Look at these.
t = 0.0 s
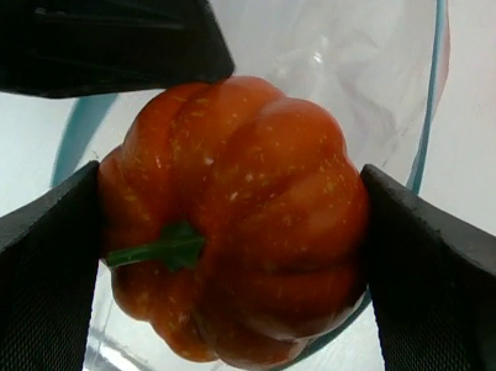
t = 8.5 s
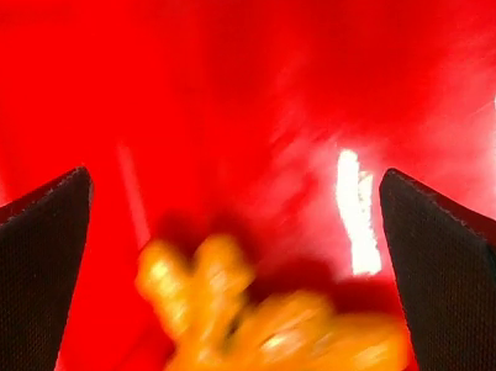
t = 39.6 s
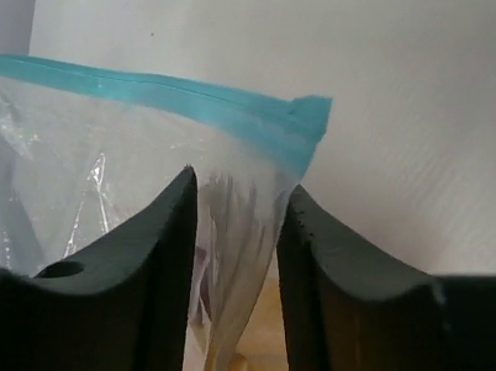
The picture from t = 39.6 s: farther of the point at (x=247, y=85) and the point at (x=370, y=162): point at (x=247, y=85)
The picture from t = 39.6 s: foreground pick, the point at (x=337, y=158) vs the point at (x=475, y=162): point at (x=475, y=162)
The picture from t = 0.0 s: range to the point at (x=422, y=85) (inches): 16
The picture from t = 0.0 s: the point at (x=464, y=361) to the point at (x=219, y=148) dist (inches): 3
